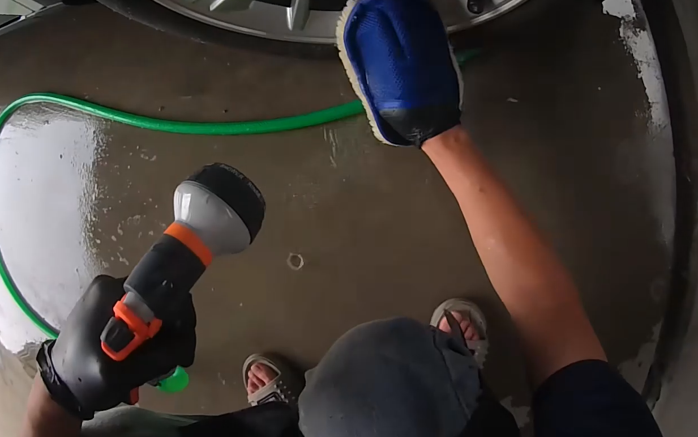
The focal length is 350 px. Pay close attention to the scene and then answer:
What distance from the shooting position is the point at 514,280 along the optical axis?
382mm

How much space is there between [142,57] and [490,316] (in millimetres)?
841

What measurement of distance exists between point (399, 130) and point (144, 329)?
34.6 centimetres

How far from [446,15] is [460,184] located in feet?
0.696

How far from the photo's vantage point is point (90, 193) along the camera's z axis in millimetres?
611

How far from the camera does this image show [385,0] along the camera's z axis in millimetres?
326

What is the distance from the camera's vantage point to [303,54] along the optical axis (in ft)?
1.694

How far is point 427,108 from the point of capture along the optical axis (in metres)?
0.387

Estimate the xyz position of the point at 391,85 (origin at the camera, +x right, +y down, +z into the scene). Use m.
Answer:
(0.051, -0.154, 0.385)

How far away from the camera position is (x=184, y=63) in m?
0.562

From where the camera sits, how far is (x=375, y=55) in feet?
1.205

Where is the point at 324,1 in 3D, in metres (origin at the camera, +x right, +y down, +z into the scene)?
(-0.028, -0.279, 0.390)

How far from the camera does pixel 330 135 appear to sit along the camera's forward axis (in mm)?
560

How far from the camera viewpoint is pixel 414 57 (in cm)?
35.6

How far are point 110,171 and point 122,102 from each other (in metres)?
0.152

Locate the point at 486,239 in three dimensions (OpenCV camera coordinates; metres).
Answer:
(0.168, 0.031, 0.405)

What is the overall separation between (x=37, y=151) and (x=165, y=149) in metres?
0.455

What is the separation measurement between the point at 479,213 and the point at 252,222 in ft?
0.954
